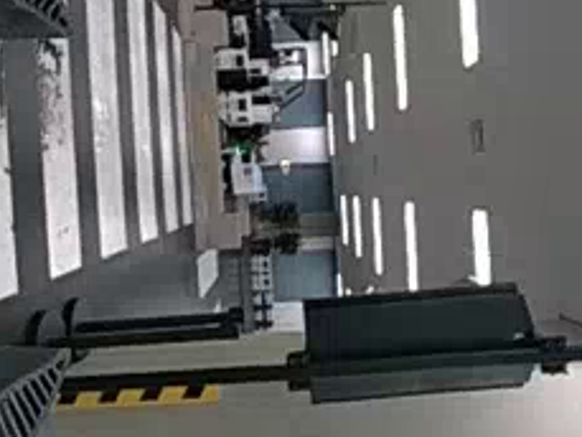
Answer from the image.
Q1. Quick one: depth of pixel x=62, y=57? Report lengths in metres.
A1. 2.79 meters

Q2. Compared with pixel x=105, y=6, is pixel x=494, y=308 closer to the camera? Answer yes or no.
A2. Yes

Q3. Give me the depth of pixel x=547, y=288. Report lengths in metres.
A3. 3.45 meters

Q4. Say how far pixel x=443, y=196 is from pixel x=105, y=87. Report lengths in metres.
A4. 3.35 meters

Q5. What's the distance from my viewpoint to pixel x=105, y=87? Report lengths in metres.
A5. 3.47 meters

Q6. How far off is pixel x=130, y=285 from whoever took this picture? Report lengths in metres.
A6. 3.91 meters

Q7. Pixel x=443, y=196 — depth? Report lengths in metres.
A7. 5.39 meters

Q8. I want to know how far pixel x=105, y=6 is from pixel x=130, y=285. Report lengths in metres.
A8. 1.93 meters

